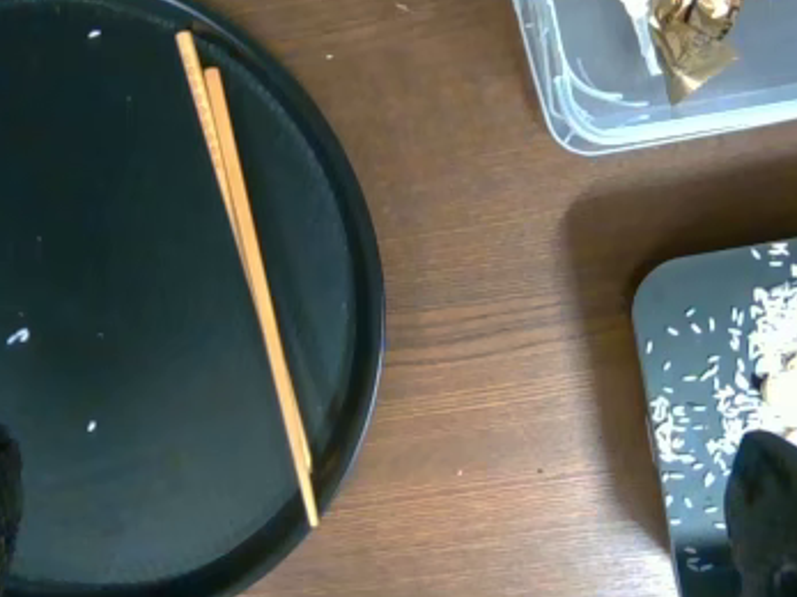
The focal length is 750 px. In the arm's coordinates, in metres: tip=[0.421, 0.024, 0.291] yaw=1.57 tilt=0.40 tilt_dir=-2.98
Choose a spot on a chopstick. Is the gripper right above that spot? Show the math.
Chopstick: pixel (205, 81)
Going straight down, the gripper lands at: (412, 240)
Gap right in the picture ≈ -0.107 m
Gap up in the picture ≈ 0.083 m
Picture right, in the arm's axes = (cos(yaw), sin(yaw)) = (cos(1.57), sin(1.57)) = (0.001, 1.000)
Picture up, in the arm's axes = (-sin(yaw), cos(yaw)) = (-1.000, 0.001)
Move = gap right × picture right + gap up × picture up = -0.107 × (0.001, 1.000) + 0.083 × (-1.000, 0.001) = (-0.083, -0.107) m
New position = tip + move = (0.421, 0.024) + (-0.083, -0.107) = (0.338, -0.083) m
Distance to move = √((-0.083)² + (-0.107)²) = 0.135 m
Lined up (within 0.02 m)? 0.135 ≥ 0.02, so no
